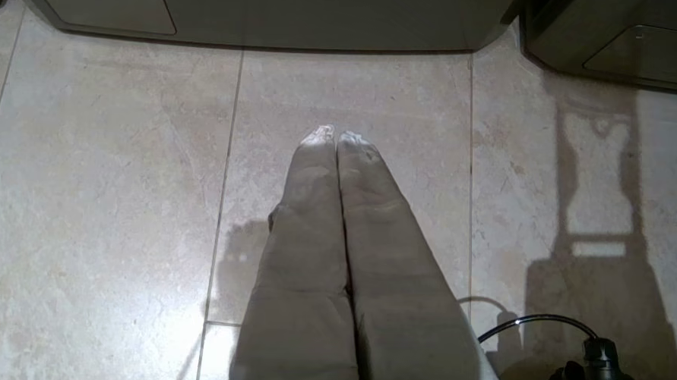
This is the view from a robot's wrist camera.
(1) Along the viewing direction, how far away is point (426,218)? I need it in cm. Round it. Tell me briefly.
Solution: About 68 centimetres from the camera.
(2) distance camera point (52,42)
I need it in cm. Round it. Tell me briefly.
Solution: Estimated at 68 centimetres.
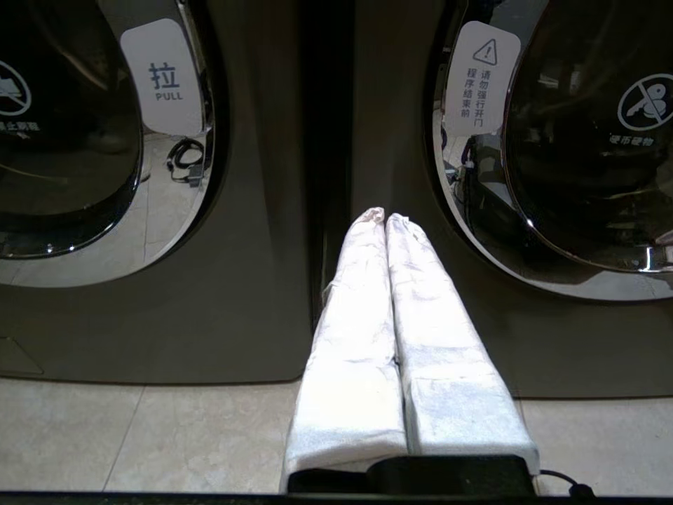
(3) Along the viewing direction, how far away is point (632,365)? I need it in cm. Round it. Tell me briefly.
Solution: About 71 centimetres from the camera.
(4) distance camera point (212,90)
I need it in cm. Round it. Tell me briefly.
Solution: Estimated at 41 centimetres.
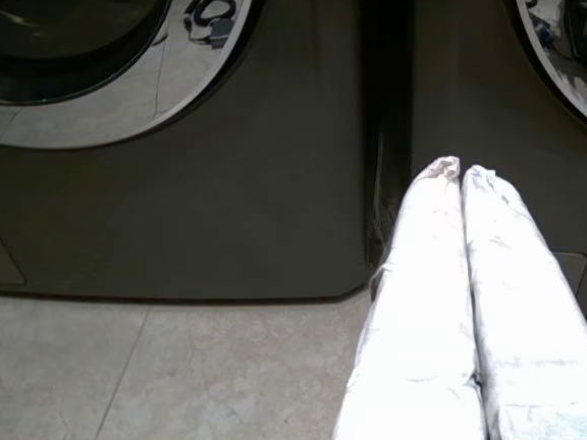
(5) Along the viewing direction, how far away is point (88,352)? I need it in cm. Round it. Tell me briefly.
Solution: About 94 centimetres from the camera.
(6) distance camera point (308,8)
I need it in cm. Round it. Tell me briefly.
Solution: Estimated at 63 centimetres.
